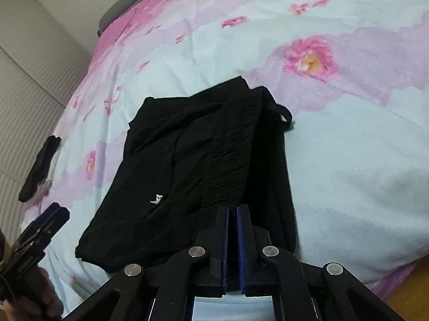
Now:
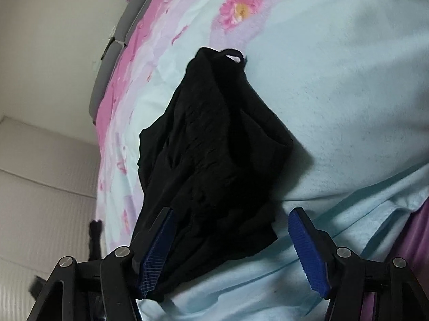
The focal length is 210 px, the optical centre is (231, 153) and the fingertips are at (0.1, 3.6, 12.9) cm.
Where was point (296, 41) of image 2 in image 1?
[345, 158]
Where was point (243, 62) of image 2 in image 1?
[288, 125]
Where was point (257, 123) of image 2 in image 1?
[277, 210]
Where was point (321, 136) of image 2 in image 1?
[316, 250]
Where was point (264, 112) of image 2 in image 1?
[286, 202]
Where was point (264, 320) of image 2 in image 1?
out of view
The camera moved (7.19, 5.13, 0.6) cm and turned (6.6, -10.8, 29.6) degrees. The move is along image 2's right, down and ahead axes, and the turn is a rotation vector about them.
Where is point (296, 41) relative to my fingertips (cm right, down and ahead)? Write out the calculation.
Same point in image 1: (345, 158)
Lens distortion: noticeable, but triangulation still works here
Without the rotation = (345, 158) rotated by (-6.6, 10.8, -29.6) degrees = (392, 108)
Disparity in x = 392 − 296 = 96 px
Pixels from centre = 392 − 231 = 161 px
Depth = (focal length × move right − pixels from centre × move ahead) / disparity = (210 × 7.19 − 161 × 0.6) / 96 = (1509.9 − 96.6) / 96 = 1413.3 / 96 = 14.7 cm
Right of the camera ≈ 5.3 cm
Down from the camera ≈ -9.2 cm
Offset = (right, down, depth) − fingertips = (5.3, -9.2, 14.7) − (0.1, 3.6, 12.9) = (5.2, -12.8, 1.8) cm
Is that point where the fingertips would close? no
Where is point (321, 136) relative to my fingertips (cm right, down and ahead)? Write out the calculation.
Same point in image 1: (316, 250)
Lens distortion: too large to triangulate
Depth by eye ≈ 11.2 cm
Right of the camera ≈ 5.1 cm
Down from the camera ≈ -1.0 cm
Offset = (right, down, depth) − fingertips = (5.1, -1.0, 11.2) − (0.1, 3.6, 12.9) = (5.0, -4.6, -1.7) cm
Is that point where the fingertips would close? no
